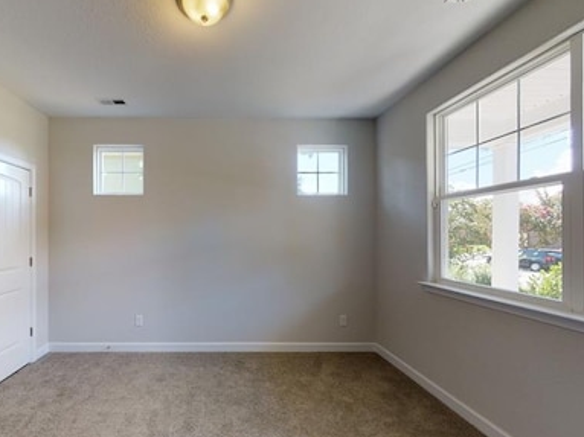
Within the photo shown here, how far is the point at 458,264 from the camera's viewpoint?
9.63 feet

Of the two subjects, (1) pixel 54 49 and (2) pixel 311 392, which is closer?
(1) pixel 54 49

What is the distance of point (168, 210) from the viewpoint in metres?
3.51

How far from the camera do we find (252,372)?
10.2 feet

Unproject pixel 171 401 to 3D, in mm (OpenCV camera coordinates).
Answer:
(-932, 1397, 2424)

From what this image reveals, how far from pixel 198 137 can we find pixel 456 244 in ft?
8.46

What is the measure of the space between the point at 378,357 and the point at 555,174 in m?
2.35

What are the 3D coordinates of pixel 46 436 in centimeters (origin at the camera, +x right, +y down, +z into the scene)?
(-155, 138, 183)

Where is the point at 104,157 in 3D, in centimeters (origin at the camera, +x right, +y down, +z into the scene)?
(-209, -68, 348)

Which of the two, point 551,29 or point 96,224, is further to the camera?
point 96,224

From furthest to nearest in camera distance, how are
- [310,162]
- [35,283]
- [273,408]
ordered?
1. [310,162]
2. [35,283]
3. [273,408]

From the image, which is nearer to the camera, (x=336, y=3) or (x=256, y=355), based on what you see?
(x=336, y=3)

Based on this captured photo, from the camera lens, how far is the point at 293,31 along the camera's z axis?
2.21 metres

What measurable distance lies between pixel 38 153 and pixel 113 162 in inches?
29.0

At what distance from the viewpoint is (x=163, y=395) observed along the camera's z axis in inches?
98.5

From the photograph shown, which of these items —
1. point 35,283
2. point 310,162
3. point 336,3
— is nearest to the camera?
point 336,3

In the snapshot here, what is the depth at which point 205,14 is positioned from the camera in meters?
1.76

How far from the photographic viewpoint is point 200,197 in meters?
3.60

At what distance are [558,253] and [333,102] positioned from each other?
6.90ft

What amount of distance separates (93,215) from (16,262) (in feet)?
2.89

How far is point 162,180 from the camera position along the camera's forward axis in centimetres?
352

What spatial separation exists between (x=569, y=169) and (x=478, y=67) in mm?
910

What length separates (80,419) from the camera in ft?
6.75
